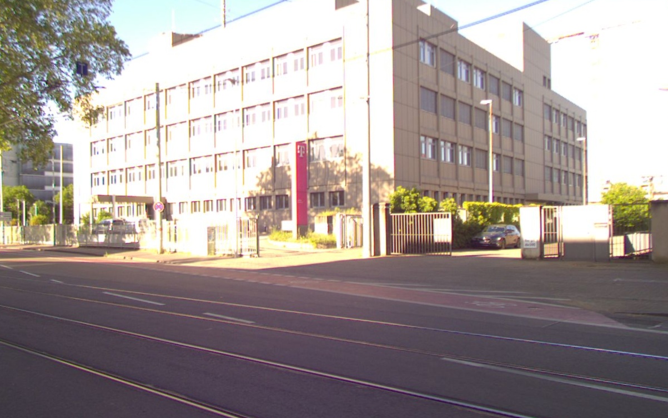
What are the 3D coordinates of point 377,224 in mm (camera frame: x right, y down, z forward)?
(1972, 707, 26342)

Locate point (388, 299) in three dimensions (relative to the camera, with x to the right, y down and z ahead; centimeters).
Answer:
(111, 185, 1183)

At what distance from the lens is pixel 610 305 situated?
11.6m

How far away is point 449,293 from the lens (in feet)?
43.3

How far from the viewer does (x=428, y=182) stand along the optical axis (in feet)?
185

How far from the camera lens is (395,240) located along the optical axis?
2712 cm

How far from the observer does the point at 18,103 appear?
32.1 m

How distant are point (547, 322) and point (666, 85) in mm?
15189

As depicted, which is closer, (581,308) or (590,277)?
(581,308)

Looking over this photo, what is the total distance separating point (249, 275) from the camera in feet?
60.9

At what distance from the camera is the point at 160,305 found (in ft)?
35.0

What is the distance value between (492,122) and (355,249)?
4448cm

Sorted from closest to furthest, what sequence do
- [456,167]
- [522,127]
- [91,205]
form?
[456,167], [91,205], [522,127]

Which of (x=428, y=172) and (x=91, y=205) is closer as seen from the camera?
(x=428, y=172)

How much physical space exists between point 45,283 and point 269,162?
4524 centimetres

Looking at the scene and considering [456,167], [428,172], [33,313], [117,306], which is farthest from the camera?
[456,167]

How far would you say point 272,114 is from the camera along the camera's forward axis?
2343 inches

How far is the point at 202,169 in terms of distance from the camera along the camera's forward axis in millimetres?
66253

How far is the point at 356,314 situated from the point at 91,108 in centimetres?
3551

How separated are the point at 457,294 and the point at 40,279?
12.9m

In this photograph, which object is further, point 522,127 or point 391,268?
point 522,127

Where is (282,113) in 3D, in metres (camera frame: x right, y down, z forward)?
(-5.63, -9.94, 59.07)

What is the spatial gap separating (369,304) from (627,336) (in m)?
4.49
